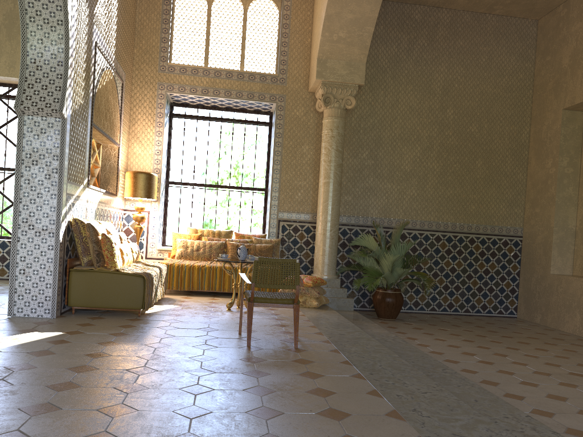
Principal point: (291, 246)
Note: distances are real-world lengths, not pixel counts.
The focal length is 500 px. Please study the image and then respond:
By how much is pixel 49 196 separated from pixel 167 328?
275 cm

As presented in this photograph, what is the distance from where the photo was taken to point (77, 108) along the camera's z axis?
8.36 metres

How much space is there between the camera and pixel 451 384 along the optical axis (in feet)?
20.4

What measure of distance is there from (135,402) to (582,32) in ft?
43.4

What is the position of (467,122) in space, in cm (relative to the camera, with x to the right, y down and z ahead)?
(483, -341, 1386)

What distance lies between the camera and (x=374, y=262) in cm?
1213

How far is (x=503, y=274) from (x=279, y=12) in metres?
9.41

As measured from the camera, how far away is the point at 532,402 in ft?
20.7

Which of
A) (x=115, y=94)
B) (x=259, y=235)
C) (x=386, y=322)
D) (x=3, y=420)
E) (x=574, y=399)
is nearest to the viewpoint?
(x=3, y=420)

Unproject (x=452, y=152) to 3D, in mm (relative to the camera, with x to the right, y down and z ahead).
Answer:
(4414, -2593, 13833)

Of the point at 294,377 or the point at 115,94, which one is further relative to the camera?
the point at 115,94

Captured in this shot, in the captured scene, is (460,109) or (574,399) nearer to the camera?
(574,399)

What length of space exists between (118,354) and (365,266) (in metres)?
7.64

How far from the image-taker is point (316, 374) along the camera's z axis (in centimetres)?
559

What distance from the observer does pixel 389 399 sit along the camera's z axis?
191 inches

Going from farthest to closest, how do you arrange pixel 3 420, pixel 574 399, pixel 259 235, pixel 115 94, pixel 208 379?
pixel 259 235 → pixel 115 94 → pixel 574 399 → pixel 208 379 → pixel 3 420

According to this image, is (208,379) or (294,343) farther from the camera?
(294,343)

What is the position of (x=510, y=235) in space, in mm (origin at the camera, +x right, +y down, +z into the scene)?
(6143, -302, 14109)

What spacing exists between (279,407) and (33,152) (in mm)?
5825

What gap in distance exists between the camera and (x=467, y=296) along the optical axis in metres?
14.0

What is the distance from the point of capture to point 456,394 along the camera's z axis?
5.81m

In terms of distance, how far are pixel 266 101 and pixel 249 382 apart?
956 cm

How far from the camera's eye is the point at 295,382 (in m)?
5.22
